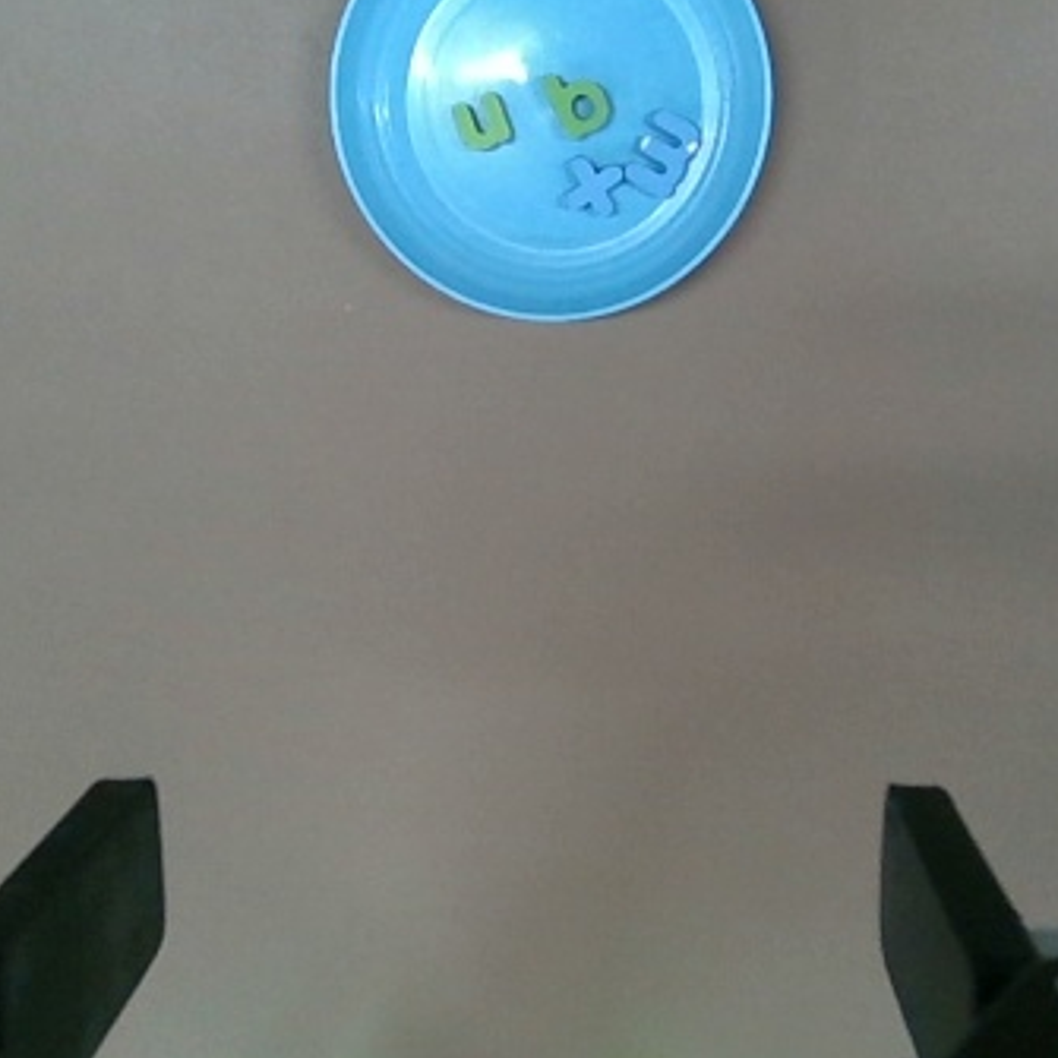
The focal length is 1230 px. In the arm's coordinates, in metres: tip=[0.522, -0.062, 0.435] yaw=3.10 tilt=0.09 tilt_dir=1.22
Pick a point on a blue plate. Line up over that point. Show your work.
Blue plate: at (547, 93)
Where the gripper would land: (600, 367)
Offset right in the image ≈ -0.021 m
Offset up in the image ≈ 0.131 m
Image right, in the arm's axes = (cos(yaw), sin(yaw)) = (cos(3.10), sin(3.10)) = (-0.999, 0.042)
Image up, in the arm's axes = (-sin(yaw), cos(yaw)) = (-0.042, -0.999)
Move = offset right × image right + offset up × image up = -0.021 × (-0.999, 0.042) + 0.131 × (-0.042, -0.999) = (0.015, -0.132) m
Target = tip + move = (0.522, -0.062) + (0.015, -0.132) = (0.537, -0.194) m
Length of the move = √(0.015² + (-0.132)²) = 0.133 m
Already lined up (within 0.02 m)? 0.133 ≥ 0.02, so no
